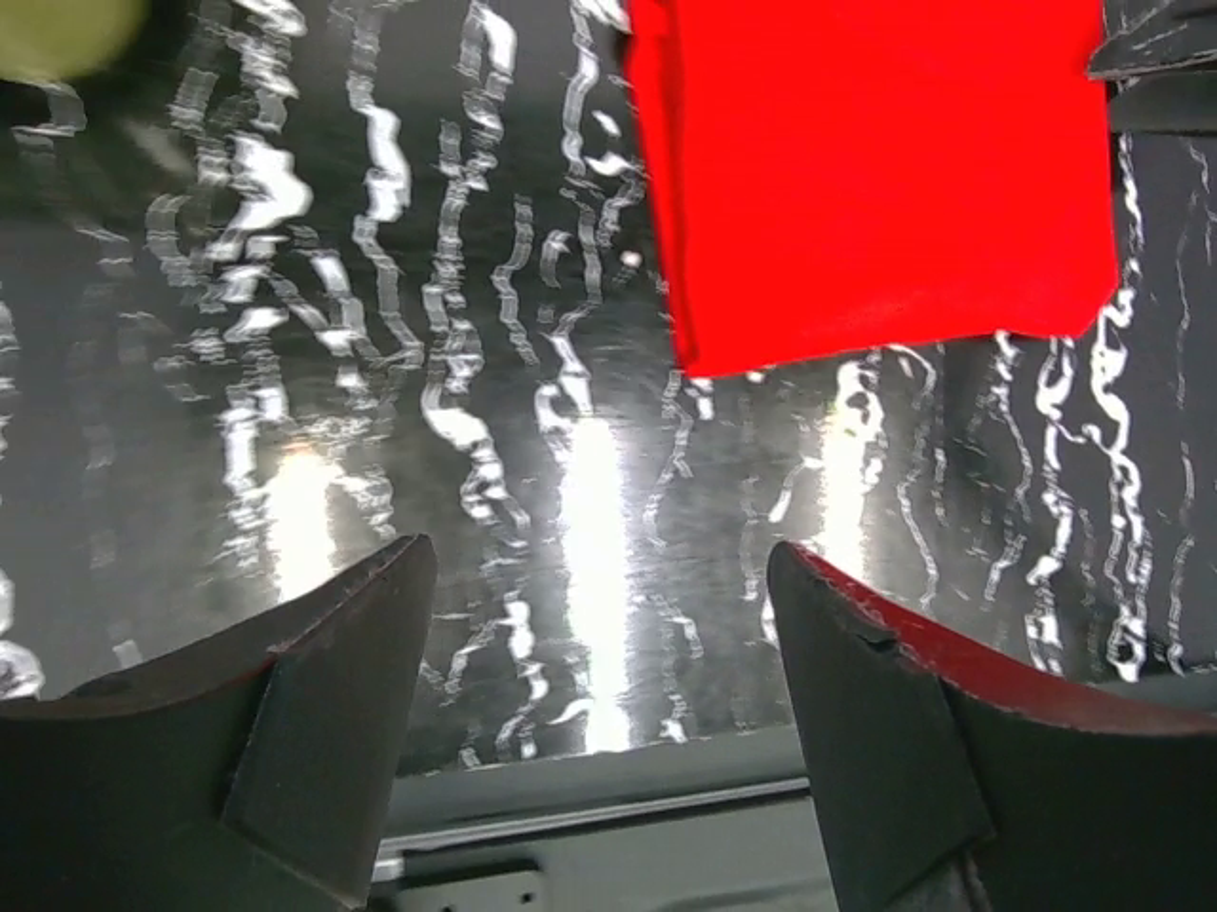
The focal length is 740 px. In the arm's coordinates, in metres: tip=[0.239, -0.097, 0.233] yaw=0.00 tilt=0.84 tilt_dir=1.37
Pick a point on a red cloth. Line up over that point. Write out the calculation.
Red cloth: pixel (881, 170)
Spot straight below the gripper: (503, 476)
Offset right in the image: about 0.187 m
Offset up in the image: about 0.159 m
Image right, in the arm's axes = (cos(yaw), sin(yaw)) = (cos(0.00), sin(0.00)) = (1.000, 0.000)
Image up, in the arm's axes = (-sin(yaw), cos(yaw)) = (0.000, 1.000)
Move = offset right * image right + offset up * image up = 0.187 * (1.000, 0.000) + 0.159 * (0.000, 1.000) = (0.187, 0.159) m
New position = tip + move = (0.239, -0.097) + (0.187, 0.159) = (0.426, 0.062) m
Length of the move = sqrt(0.187^2 + 0.159^2) = 0.245 m
Lined up before the move (within 0.02 m)? 0.245 >= 0.02, so no
